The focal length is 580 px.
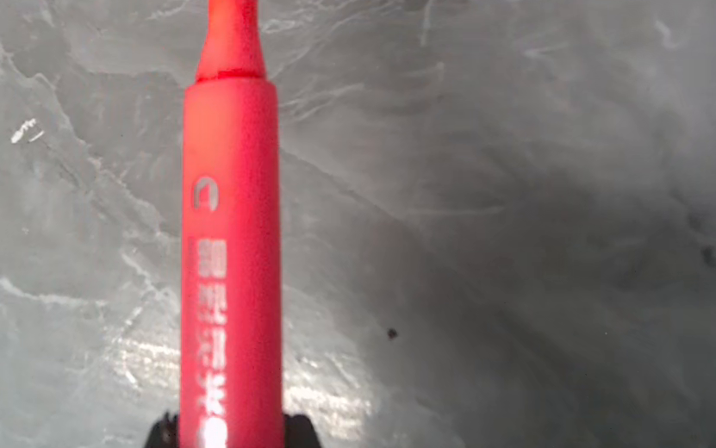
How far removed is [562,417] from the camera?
14.2 centimetres

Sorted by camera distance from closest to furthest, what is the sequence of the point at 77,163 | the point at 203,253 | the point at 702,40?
1. the point at 203,253
2. the point at 702,40
3. the point at 77,163

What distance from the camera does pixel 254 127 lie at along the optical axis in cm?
7.9

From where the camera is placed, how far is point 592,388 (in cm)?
14.0

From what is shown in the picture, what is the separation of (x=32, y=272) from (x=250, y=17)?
132 mm

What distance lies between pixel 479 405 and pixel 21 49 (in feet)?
0.53

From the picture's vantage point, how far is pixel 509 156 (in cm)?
14.0

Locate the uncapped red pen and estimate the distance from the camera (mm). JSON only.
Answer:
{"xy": [233, 172], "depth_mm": 77}

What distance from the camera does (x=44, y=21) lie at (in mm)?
165

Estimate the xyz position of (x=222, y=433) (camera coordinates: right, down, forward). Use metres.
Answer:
(-0.017, 0.024, 0.076)

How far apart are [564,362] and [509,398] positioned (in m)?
0.01

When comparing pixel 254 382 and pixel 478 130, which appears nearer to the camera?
pixel 254 382

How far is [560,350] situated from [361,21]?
81 millimetres

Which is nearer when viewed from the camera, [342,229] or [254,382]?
[254,382]

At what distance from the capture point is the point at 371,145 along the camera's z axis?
0.479 ft

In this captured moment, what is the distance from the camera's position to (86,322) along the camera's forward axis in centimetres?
16.7

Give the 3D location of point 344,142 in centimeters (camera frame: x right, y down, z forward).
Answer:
(-0.4, -2.0, 14.7)

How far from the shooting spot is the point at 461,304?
0.14 meters
